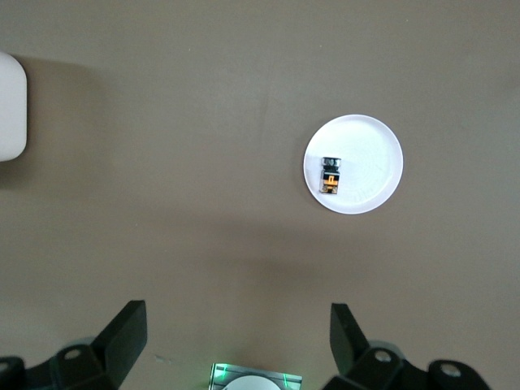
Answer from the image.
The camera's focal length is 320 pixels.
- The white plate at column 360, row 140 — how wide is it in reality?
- 18.6 cm
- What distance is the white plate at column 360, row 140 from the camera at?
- 59.2 cm
